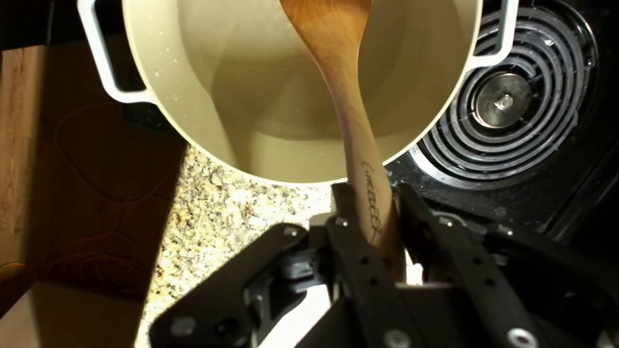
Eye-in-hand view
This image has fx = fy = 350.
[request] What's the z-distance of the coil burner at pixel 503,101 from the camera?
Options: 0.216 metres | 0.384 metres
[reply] 0.384 metres
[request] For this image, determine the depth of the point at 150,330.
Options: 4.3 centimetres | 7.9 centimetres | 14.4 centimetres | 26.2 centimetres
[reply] 7.9 centimetres
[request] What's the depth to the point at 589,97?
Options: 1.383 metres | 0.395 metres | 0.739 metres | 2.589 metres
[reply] 0.395 metres
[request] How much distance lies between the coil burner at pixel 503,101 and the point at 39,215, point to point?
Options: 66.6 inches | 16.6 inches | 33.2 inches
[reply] 66.6 inches
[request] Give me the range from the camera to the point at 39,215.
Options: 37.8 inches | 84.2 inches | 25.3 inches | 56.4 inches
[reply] 56.4 inches
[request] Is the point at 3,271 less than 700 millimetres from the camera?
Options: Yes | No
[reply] No
